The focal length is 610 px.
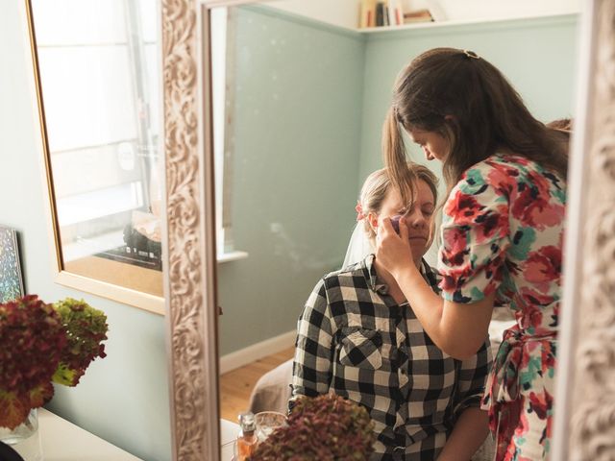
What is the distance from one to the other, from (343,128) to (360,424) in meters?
0.40

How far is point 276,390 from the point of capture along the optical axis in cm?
97

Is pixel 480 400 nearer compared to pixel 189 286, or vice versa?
pixel 480 400

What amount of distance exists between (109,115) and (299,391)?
2.16ft

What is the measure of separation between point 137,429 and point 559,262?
101 cm

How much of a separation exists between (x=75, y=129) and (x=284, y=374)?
0.71 metres

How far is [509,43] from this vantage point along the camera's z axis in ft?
2.31

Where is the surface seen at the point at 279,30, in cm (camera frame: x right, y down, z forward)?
(-4, -29, 87)

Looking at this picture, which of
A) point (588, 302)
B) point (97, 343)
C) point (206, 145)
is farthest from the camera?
point (97, 343)

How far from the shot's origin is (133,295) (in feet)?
4.05

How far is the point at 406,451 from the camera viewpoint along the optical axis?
0.88 meters

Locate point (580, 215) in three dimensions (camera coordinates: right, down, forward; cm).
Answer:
(29, -2, 64)

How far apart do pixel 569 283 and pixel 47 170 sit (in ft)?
3.66

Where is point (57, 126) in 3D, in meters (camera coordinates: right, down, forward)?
(-0.54, -0.22, 1.31)

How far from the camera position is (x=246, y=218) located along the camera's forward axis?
96 cm

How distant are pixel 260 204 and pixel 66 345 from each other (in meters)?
0.45

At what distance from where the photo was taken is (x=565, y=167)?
684 millimetres

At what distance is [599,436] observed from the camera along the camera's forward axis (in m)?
0.65

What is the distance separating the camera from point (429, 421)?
866 millimetres

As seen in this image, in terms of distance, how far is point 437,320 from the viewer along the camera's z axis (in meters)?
0.79

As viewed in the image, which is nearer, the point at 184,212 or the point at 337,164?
the point at 337,164

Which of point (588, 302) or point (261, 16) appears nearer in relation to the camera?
point (588, 302)

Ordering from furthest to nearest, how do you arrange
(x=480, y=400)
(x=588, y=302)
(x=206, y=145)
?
(x=206, y=145) > (x=480, y=400) > (x=588, y=302)
